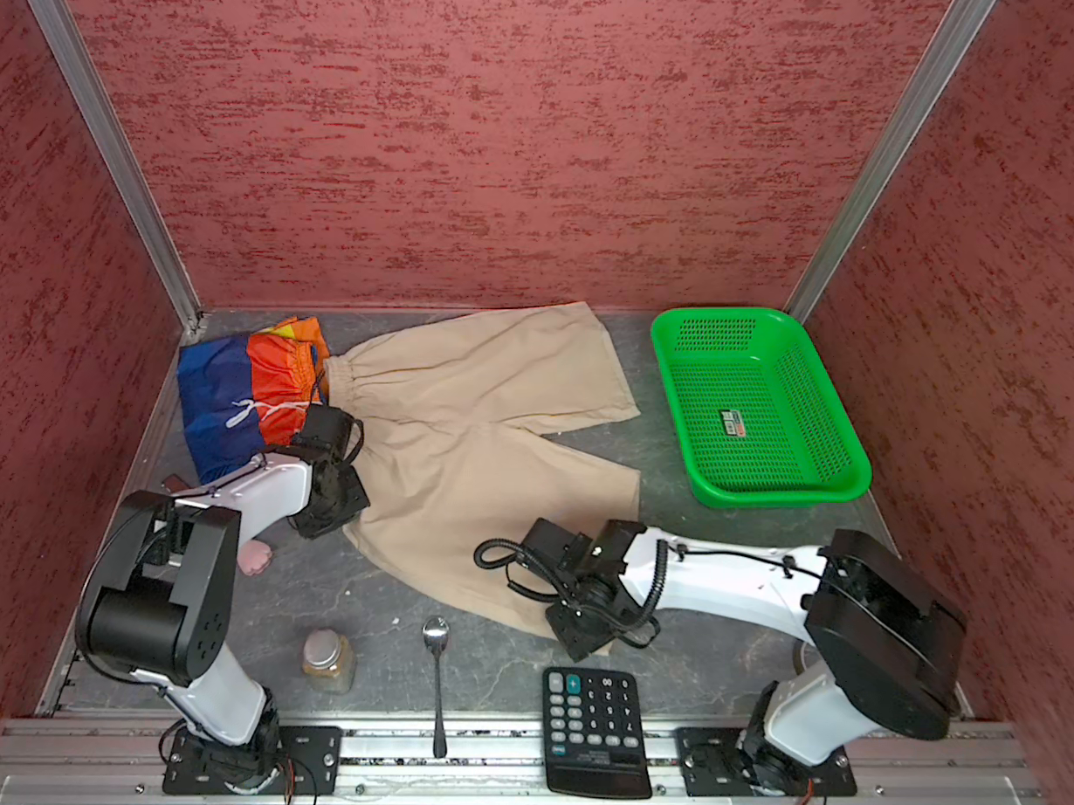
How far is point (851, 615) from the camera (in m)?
0.444
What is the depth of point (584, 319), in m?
1.222
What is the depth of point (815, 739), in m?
0.602
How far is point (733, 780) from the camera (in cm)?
73.9
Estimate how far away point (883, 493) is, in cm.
102.6
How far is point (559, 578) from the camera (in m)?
0.682
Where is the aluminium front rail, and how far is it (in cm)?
(939, 766), 77.2 cm
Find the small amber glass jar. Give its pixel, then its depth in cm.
(327, 657), 72.3 cm
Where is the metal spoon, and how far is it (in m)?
(437, 630), 0.847 m
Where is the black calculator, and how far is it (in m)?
(597, 732), 0.757 m
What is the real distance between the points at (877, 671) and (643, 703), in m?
0.412
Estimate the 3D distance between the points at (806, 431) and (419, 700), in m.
0.736
